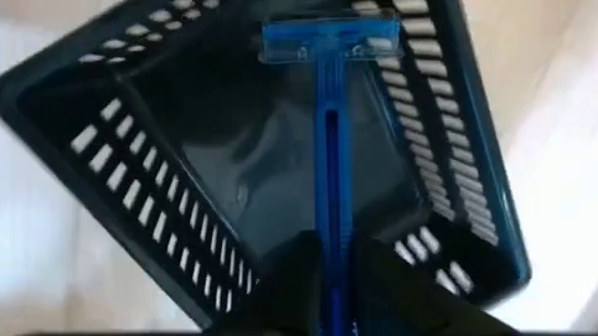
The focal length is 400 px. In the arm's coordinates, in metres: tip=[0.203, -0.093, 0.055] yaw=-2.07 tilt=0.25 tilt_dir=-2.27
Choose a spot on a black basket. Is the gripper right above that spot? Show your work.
Black basket: pixel (278, 161)
Where the gripper would land: (286, 164)
Offset right in the image ≈ -0.004 m
Offset up in the image ≈ 0.001 m
Image right, in the arm's axes = (cos(yaw), sin(yaw)) = (cos(-2.07), sin(-2.07)) = (-0.479, -0.878)
Image up, in the arm's axes = (-sin(yaw), cos(yaw)) = (0.878, -0.479)
Move = offset right * image right + offset up * image up = -0.004 * (-0.479, -0.878) + 0.001 * (0.878, -0.479) = (0.003, 0.003) m
Target = tip + move = (0.203, -0.093) + (0.003, 0.003) = (0.206, -0.090) m
Length of the move = sqrt(0.003^2 + 0.003^2) = 0.004 m
Lined up (within 0.02 m)? 0.004 < 0.02, so yes
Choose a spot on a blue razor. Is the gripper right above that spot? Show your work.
Blue razor: pixel (329, 148)
Where the gripper would land: (286, 164)
Offset right in the image ≈ -0.003 m
Offset up in the image ≈ 0.029 m
Image right, in the arm's axes = (cos(yaw), sin(yaw)) = (cos(-2.07), sin(-2.07)) = (-0.479, -0.878)
Image up, in the arm's axes = (-sin(yaw), cos(yaw)) = (0.878, -0.479)
Move = offset right * image right + offset up * image up = -0.003 * (-0.479, -0.878) + 0.029 * (0.878, -0.479) = (0.027, -0.011) m
Target = tip + move = (0.203, -0.093) + (0.027, -0.011) = (0.230, -0.104) m
Length of the move = sqrt(0.027^2 + (-0.011)^2) = 0.029 m
Lined up (within 0.02 m)? 0.029 >= 0.02, so no
